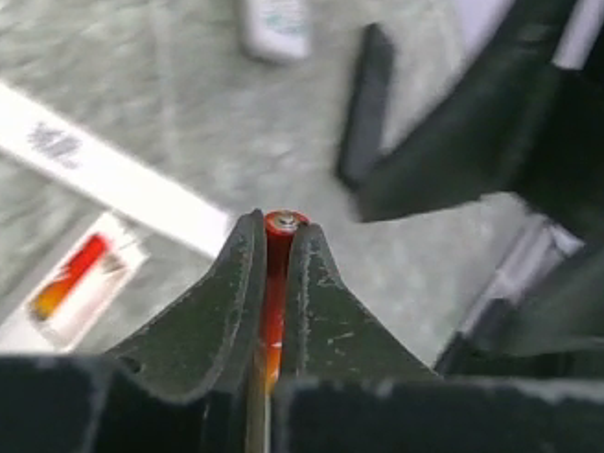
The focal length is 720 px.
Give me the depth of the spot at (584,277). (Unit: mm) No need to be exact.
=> Close to 172 millimeters.
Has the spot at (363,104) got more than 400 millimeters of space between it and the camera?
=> yes
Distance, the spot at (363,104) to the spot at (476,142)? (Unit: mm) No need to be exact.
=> Close to 309 millimeters.
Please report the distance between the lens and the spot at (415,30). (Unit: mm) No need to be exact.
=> Estimated at 645 millimeters.
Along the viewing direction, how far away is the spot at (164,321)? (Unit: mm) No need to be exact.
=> I'd say 94 millimeters.
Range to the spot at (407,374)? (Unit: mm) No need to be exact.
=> I'd estimate 80 millimeters.
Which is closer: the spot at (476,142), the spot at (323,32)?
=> The spot at (476,142) sits closer.
